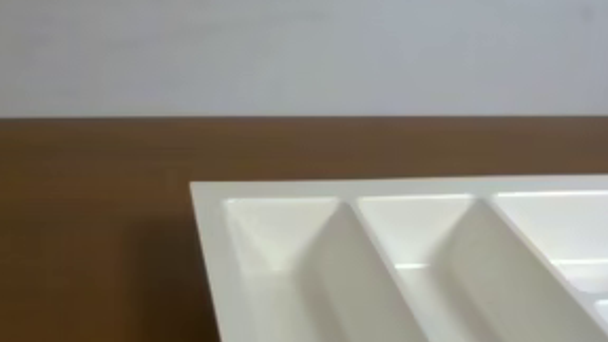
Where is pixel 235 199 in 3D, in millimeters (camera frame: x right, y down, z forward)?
(-41, 17, 400)

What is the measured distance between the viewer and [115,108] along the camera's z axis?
59.1cm

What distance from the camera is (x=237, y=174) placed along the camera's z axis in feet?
1.729

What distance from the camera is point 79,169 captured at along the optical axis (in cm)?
50.4

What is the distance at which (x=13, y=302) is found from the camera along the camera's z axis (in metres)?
0.362

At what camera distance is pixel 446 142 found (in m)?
0.619

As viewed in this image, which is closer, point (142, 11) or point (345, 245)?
point (345, 245)

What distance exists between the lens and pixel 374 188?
0.431m

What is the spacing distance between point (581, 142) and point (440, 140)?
126mm

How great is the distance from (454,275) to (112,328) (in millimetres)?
208

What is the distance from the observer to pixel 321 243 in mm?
418

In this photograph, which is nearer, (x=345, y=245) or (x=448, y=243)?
(x=345, y=245)

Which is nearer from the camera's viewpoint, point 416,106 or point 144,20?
point 144,20

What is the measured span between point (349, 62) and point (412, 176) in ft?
0.419

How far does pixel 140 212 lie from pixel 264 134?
0.547ft

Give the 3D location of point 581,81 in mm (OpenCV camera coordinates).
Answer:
(245, -80, 689)

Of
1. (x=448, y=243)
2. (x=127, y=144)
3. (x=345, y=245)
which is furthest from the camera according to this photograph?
(x=127, y=144)

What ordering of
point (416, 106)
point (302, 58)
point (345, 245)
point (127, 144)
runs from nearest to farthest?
1. point (345, 245)
2. point (127, 144)
3. point (302, 58)
4. point (416, 106)

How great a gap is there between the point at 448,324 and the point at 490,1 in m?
0.334

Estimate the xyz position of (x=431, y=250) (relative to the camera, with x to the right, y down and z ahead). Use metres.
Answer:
(0.075, 0.049, 0.442)

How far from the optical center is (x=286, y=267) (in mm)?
421

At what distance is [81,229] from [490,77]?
0.404 meters

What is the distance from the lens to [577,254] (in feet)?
1.541
